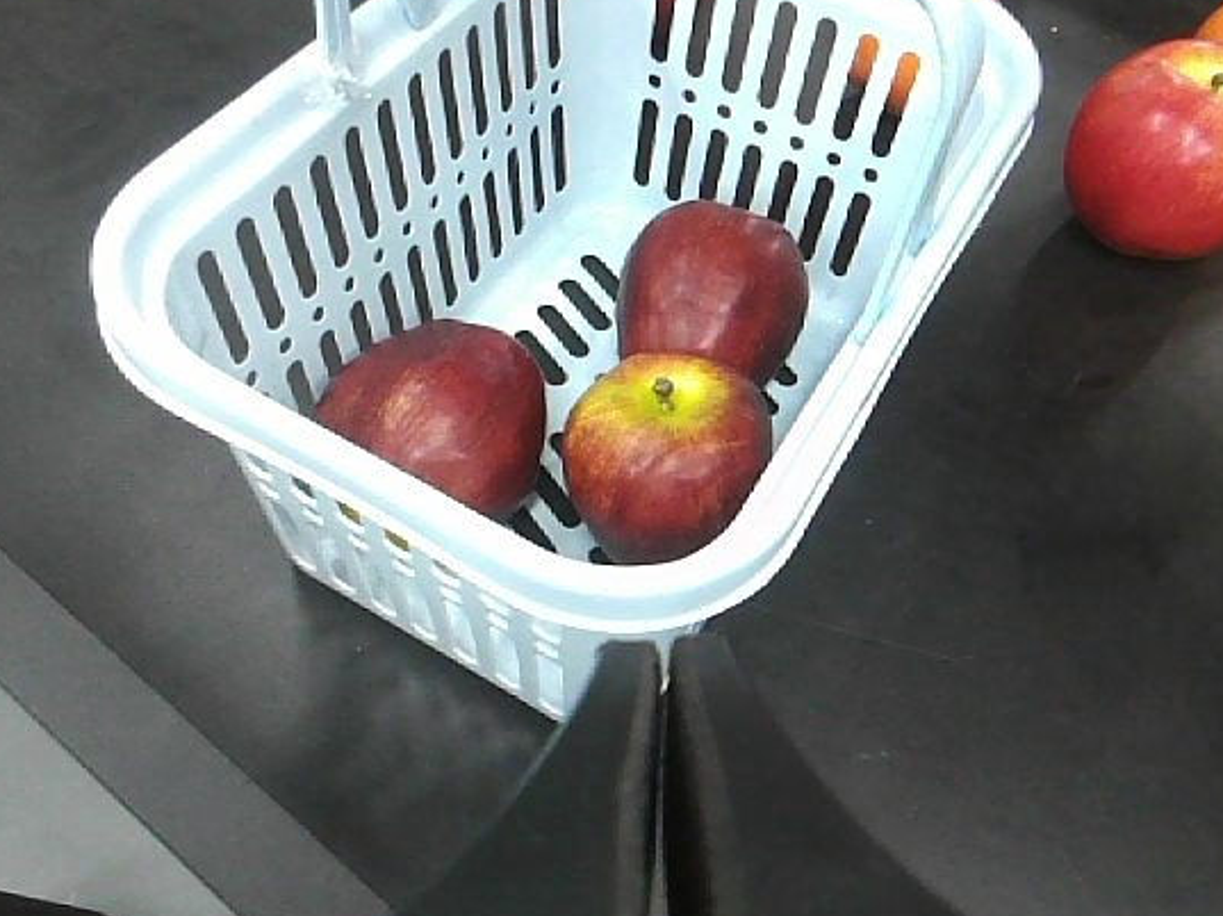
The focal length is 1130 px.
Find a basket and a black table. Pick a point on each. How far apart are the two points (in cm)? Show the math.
Basket: pixel (233, 137), depth ≈ 32.1 cm
Black table: pixel (1025, 591), depth ≈ 44.6 cm
Gap across the image ≈ 30.0 cm
Depth gap = 44.6 − 32.1 = 12.5 cm
Distance = √(gap across the image² + depth gap²) = √(30.0² + 12.5²) = 32.5 cm
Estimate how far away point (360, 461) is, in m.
0.268
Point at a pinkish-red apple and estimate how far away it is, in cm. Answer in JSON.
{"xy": [1178, 146], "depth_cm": 49.2}
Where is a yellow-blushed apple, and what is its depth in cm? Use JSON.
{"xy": [668, 452], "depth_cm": 36.1}
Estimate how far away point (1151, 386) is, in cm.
51.7
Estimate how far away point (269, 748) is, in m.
0.371
